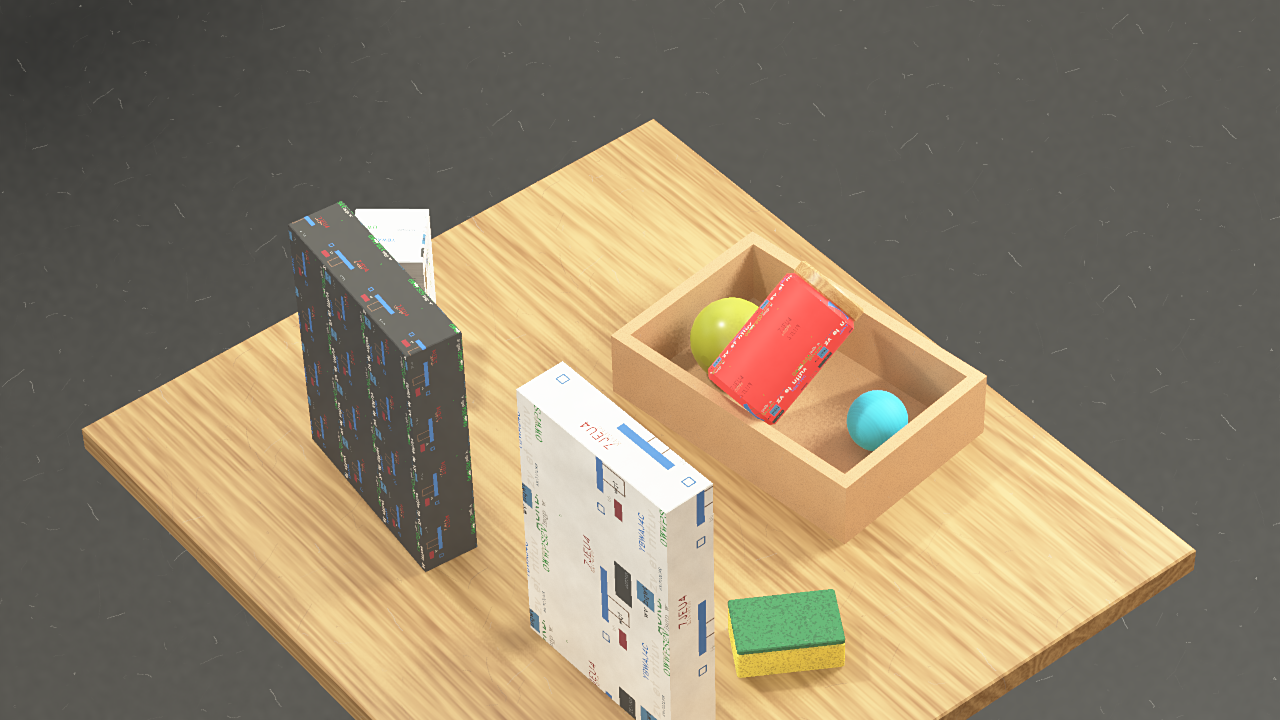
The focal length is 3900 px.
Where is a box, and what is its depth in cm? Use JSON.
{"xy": [384, 385], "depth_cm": 350.4}
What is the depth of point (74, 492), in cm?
463.0
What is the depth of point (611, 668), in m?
3.47
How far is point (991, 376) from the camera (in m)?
4.74
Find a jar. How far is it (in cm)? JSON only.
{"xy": [785, 343], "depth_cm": 363.0}
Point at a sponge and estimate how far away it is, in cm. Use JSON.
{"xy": [786, 633], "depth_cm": 350.6}
